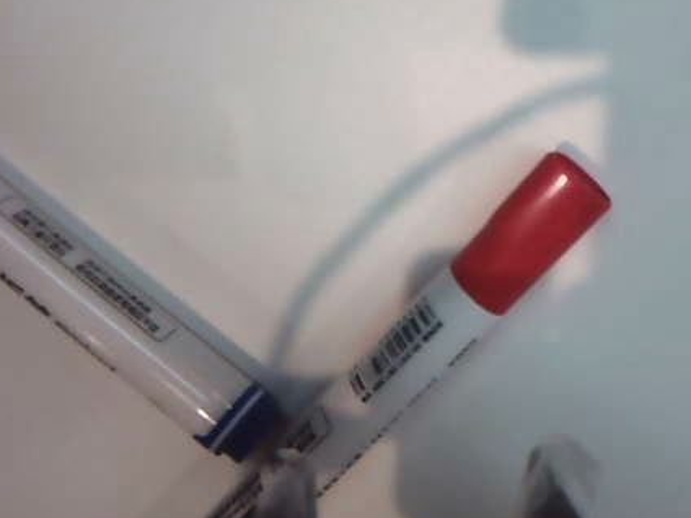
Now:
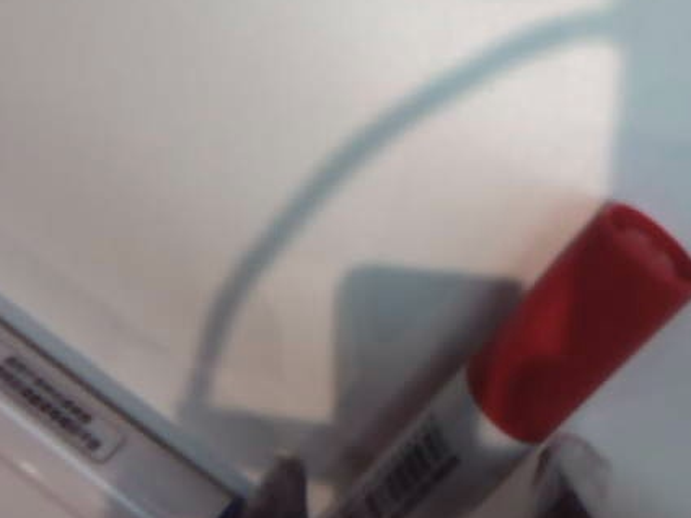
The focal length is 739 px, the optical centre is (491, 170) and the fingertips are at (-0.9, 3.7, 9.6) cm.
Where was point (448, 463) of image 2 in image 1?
[435, 328]
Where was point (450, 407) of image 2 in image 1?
[439, 289]
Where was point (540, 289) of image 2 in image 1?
[504, 207]
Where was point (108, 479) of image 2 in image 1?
[160, 355]
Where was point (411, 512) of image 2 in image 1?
[404, 365]
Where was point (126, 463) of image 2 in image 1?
[176, 345]
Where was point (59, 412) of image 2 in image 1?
[128, 303]
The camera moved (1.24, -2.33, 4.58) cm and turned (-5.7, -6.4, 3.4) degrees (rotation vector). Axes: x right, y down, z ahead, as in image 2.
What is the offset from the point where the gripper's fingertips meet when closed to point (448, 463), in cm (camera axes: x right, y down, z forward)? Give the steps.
In image 1: (435, 328)
Lens distortion: small
With the camera's turn undone = (435, 328) rotated by (5.7, 6.4, -3.4) degrees = (525, 253)
Disparity in y = 253 − 463 = -210 px
Pixels from centre = 253 − 170 = 83 px
Depth = (focal length × move down − pixels from centre × move ahead) ÷ disparity = (739 × (-2.33) − 83 × 4.58) ÷ (-210) = (-1721.87 − 380.14) ÷ (-210) = -2102.01 ÷ (-210) = 10.0 cm
Right of the camera = (x − centre x) × depth ÷ focal length = (448 − 491) × 10.0 ÷ 739 = -0.6 cm
Down from the camera = (y − centre y) × depth ÷ focal length = (463 − 170) × 10.0 ÷ 739 = 4.0 cm
From the fingertips = (right, down, depth) − fingertips = (-0.6, 4.0, 10.0) − (-0.9, 3.7, 9.6) = (0.3, 0.3, 0.4) cm
Between the fingers? yes
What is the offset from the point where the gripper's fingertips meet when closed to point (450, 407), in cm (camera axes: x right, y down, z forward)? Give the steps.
In image 1: (439, 289)
Lens distortion: small
With the camera's turn undone = (439, 289) rotated by (5.7, 6.4, -3.4) degrees = (527, 215)
Disparity in y = 215 − 407 = -192 px
Pixels from centre = 215 − 170 = 45 px
Depth = (focal length × move down − pixels from centre × move ahead) ÷ disparity = (739 × (-2.33) − 45 × 4.58) ÷ (-192) = (-1721.87 − 206.1) ÷ (-192) = -1927.97 ÷ (-192) = 10.0 cm
Right of the camera = (x − centre x) × depth ÷ focal length = (450 − 491) × 10.0 ÷ 739 = -0.6 cm
Down from the camera = (y − centre y) × depth ÷ focal length = (407 − 170) × 10.0 ÷ 739 = 3.2 cm
From the fingertips = (right, down, depth) − fingertips = (-0.6, 3.2, 10.0) − (-0.9, 3.7, 9.6) = (0.3, -0.5, 0.4) cm
Between the fingers? maybe
